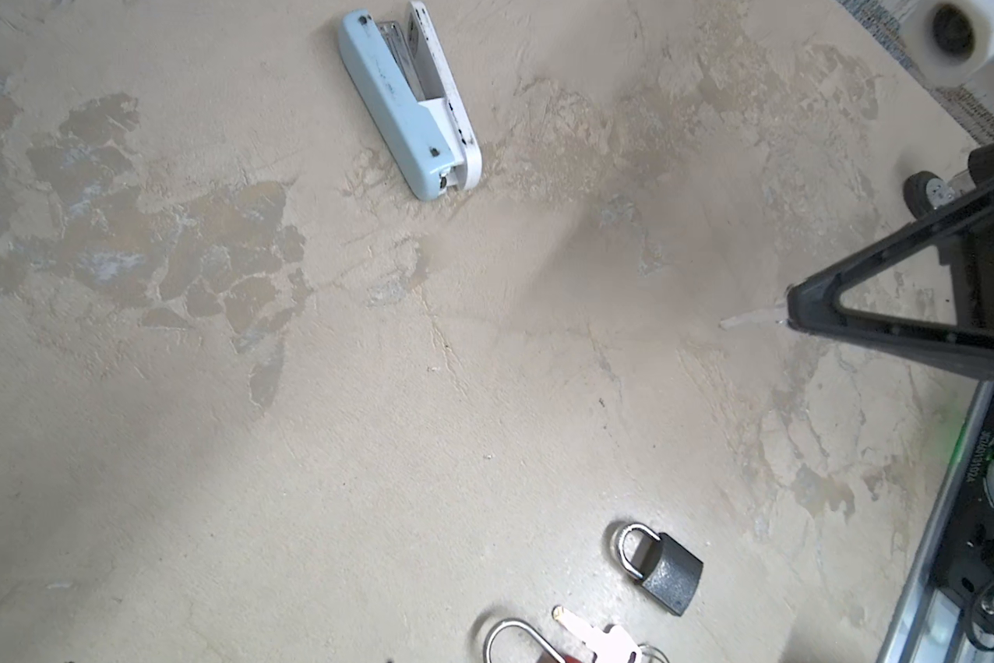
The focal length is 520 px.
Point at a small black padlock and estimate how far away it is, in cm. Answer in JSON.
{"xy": [665, 574], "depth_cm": 28.3}
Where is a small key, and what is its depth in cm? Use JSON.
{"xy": [614, 646], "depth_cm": 27.8}
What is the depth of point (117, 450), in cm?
24.0
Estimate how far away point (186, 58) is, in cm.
28.6
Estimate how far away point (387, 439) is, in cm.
27.1
